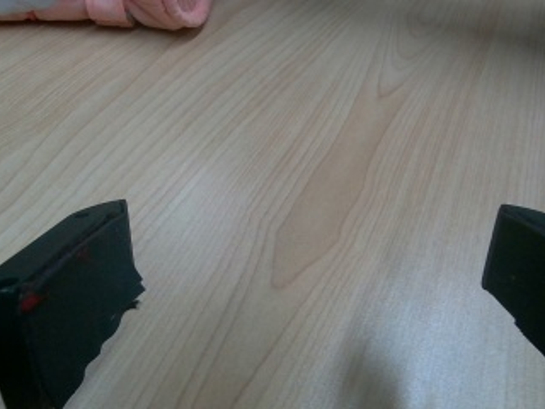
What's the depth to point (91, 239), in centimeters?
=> 7.2cm, roughly.
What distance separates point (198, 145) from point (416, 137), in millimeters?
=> It comes to 108mm.
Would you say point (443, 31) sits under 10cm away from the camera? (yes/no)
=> No
